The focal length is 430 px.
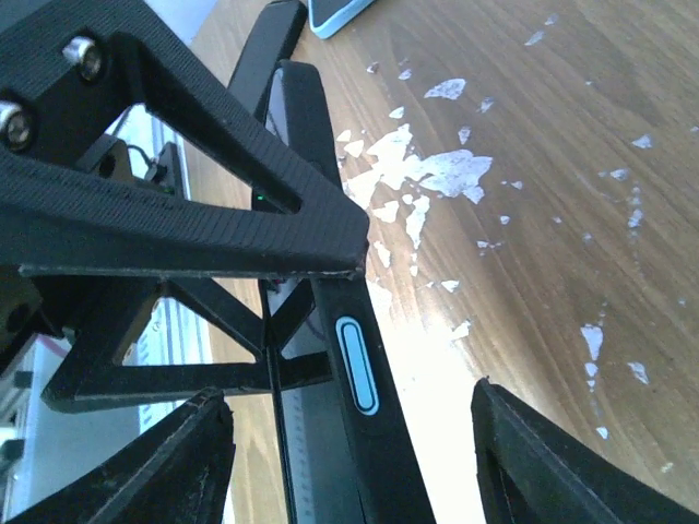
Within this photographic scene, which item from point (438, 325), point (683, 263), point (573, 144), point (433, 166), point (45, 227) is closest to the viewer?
point (45, 227)

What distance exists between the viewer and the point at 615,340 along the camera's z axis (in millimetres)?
166

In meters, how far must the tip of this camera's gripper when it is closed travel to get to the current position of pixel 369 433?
0.022

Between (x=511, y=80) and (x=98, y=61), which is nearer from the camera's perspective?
(x=98, y=61)

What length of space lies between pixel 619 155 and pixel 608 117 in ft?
0.065

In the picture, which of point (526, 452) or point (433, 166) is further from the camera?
point (433, 166)

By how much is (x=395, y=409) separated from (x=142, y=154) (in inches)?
23.70

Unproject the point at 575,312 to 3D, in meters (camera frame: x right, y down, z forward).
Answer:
(0.094, 0.021, 0.178)

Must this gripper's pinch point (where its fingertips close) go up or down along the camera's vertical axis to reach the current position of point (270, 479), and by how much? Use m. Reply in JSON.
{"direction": "down", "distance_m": 0.107}

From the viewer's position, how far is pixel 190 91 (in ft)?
0.285

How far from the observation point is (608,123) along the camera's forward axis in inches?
7.33

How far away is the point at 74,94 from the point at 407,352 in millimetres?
188

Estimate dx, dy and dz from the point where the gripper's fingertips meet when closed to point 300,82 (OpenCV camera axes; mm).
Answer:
(-14, -82, 20)

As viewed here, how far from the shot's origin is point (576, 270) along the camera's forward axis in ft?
0.595

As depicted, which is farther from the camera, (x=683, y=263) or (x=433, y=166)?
(x=433, y=166)

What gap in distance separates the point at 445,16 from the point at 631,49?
0.120 metres

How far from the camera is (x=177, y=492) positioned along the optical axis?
58 millimetres

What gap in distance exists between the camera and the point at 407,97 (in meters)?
0.273

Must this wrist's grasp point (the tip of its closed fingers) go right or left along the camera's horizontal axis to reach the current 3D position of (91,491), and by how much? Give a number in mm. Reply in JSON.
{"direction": "left", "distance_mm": 35}

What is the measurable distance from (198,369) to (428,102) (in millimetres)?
204

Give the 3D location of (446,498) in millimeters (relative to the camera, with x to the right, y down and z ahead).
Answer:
(44, 108, 195)

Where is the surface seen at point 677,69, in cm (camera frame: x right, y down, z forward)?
(13.3, -7.9, 17.3)

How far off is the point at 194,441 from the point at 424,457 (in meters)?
0.163

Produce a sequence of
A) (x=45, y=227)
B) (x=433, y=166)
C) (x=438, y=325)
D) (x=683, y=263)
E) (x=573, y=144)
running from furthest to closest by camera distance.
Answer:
1. (x=433, y=166)
2. (x=438, y=325)
3. (x=573, y=144)
4. (x=683, y=263)
5. (x=45, y=227)

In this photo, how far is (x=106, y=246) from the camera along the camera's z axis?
2.75 inches

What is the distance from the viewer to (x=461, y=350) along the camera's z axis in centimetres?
20.8

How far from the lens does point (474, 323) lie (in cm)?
20.7
